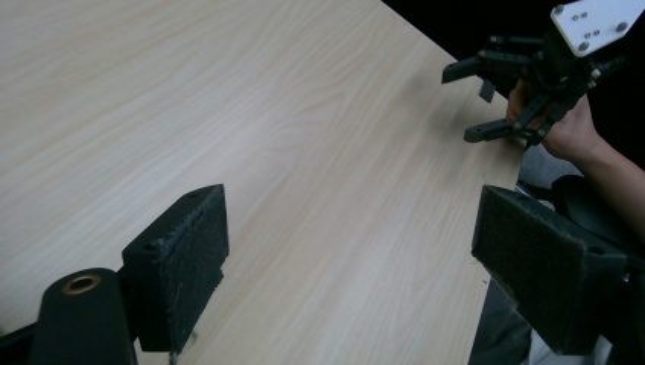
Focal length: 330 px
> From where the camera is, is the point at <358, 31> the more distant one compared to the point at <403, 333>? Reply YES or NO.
YES
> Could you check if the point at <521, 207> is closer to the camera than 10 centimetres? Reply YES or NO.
YES
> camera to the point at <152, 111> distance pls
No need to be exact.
28 centimetres
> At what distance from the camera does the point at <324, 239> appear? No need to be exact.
29 centimetres
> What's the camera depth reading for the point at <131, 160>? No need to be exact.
26 centimetres
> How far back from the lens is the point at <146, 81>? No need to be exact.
30 centimetres
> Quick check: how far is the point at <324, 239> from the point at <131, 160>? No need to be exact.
17 centimetres
